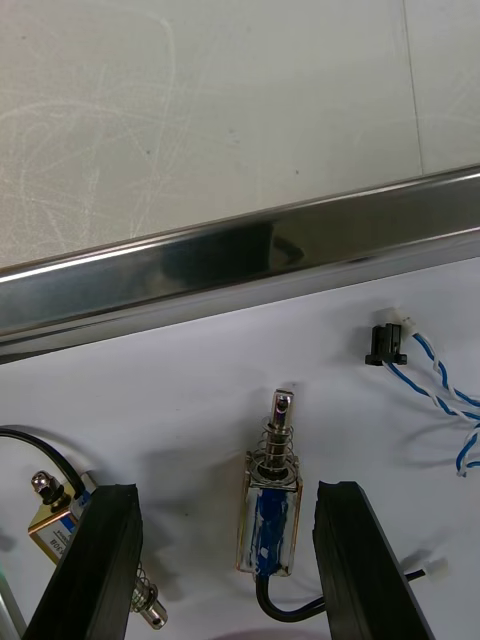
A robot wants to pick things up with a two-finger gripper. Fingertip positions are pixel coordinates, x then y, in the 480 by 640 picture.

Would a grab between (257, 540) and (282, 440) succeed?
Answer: No

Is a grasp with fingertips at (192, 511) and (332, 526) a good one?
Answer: Yes

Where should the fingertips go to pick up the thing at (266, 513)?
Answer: [[202, 479], [332, 485]]

